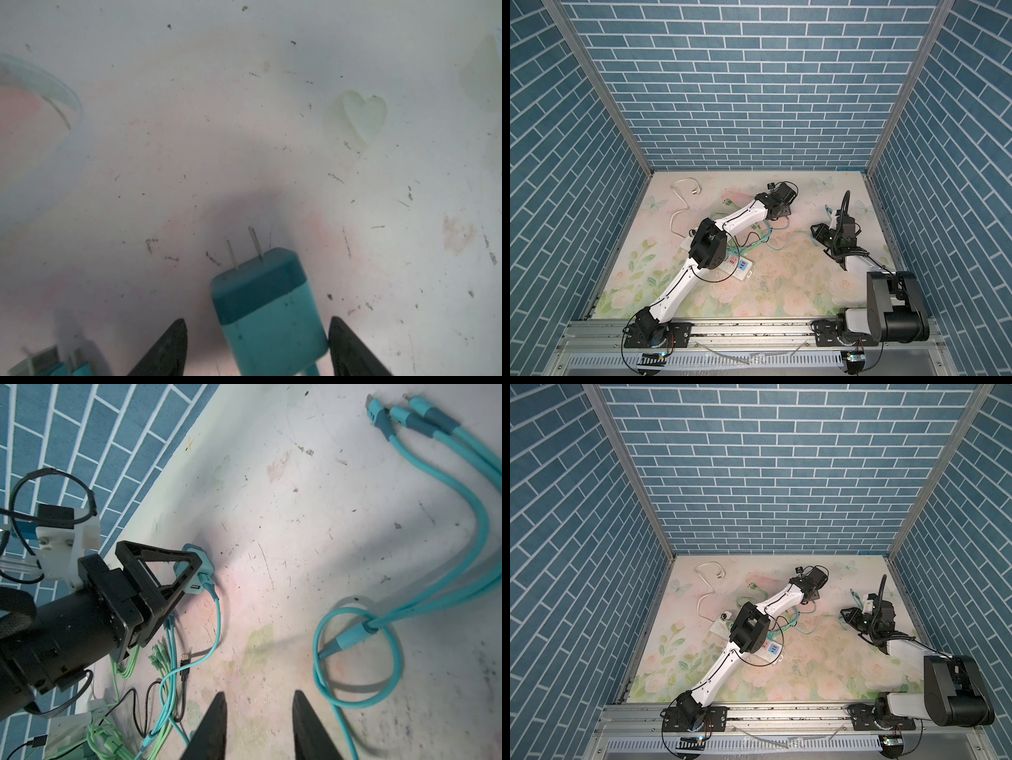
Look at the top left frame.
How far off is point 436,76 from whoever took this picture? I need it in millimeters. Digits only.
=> 162
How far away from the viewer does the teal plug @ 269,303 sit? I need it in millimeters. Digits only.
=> 83
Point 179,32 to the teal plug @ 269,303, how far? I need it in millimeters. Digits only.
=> 141
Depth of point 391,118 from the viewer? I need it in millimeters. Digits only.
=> 147
